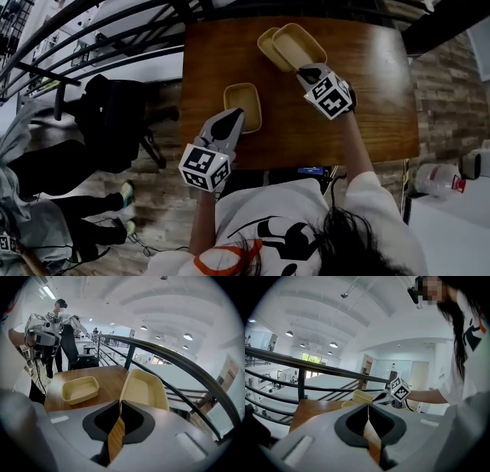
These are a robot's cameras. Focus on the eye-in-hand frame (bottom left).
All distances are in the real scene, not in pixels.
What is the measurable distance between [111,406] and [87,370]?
409mm

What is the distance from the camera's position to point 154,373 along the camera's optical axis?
0.48m

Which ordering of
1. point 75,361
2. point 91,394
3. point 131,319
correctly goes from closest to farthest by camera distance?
point 91,394 → point 75,361 → point 131,319

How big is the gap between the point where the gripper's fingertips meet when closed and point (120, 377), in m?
0.32

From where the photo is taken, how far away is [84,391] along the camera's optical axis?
256mm

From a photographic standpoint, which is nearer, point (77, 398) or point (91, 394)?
point (77, 398)

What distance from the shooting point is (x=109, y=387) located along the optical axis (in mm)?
328

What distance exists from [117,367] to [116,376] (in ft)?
0.46

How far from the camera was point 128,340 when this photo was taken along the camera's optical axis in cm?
61.1

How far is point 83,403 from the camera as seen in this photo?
0.21 metres

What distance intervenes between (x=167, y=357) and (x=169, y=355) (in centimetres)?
2.3

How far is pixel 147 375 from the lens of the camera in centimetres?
17.6

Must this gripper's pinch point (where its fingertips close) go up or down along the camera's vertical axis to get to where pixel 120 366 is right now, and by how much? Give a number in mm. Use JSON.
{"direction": "up", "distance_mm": 103}

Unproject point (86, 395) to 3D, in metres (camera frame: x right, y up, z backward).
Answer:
(-0.149, -0.100, -0.210)

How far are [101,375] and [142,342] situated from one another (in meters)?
0.45

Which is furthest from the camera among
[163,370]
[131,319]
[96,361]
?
[131,319]

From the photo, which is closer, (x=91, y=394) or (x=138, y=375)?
(x=138, y=375)

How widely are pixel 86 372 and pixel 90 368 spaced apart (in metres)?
0.06

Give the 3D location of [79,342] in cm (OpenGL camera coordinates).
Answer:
(-134.3, 95.4, -148.2)

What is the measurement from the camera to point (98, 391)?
28.9 centimetres

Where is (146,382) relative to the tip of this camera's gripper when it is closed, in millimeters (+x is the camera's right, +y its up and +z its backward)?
(90, 19, -75)

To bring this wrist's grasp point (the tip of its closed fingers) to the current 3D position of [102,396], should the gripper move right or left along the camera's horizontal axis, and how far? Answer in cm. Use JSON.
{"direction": "left", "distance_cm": 9.0}

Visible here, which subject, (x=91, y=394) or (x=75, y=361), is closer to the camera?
(x=91, y=394)

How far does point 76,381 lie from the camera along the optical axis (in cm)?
25.5

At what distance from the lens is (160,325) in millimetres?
3220

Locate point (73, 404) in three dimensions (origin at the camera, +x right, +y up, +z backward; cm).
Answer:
(-21.1, -14.4, -18.6)

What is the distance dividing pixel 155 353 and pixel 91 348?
3.913ft
